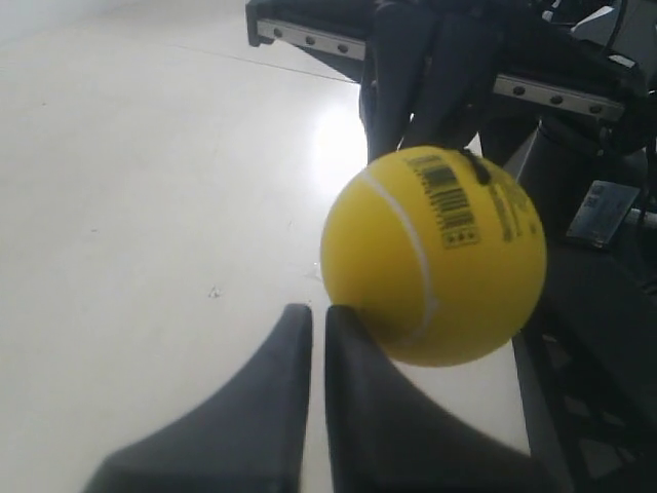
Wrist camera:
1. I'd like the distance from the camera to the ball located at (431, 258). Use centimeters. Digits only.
11.8
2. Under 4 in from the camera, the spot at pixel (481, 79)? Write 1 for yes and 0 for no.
0
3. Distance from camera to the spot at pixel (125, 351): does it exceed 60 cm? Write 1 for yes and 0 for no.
0
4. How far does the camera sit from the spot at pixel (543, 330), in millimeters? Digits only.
403
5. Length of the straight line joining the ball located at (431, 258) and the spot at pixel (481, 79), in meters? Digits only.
0.087
